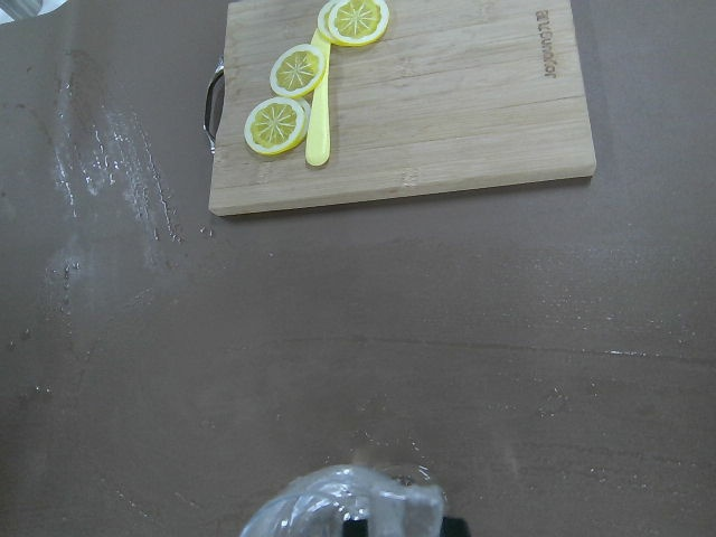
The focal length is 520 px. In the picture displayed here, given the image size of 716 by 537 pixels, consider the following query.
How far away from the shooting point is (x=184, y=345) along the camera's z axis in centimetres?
45.2

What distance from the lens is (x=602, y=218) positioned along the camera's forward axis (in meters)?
0.395

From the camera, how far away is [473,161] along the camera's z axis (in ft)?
1.376

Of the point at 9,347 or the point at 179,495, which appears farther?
the point at 9,347

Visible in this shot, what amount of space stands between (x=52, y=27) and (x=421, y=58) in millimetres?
473

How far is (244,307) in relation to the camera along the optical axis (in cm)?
44.8

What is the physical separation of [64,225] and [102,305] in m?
0.108

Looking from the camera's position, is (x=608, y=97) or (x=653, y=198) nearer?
(x=653, y=198)

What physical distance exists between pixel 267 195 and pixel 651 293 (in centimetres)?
31.4

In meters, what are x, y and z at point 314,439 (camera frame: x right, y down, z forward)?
(-0.034, 0.133, 0.398)

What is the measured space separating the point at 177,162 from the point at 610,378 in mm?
429

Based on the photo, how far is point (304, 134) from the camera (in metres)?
0.462

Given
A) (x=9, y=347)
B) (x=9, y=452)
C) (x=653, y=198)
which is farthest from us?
(x=9, y=347)

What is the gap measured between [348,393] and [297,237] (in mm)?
143

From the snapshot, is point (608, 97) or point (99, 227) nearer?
point (608, 97)

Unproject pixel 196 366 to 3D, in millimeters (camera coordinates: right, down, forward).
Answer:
(-139, 85, 443)

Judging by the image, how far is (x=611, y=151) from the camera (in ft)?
1.340

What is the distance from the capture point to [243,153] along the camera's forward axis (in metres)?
0.477

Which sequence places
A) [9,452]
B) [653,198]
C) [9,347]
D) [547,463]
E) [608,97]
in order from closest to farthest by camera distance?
1. [547,463]
2. [653,198]
3. [608,97]
4. [9,452]
5. [9,347]

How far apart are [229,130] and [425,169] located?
7.64 inches

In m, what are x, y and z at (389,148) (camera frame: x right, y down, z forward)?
(0.026, -0.101, 0.442)

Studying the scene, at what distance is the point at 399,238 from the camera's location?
43.1 cm

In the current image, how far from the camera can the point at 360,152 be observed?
1.467 ft
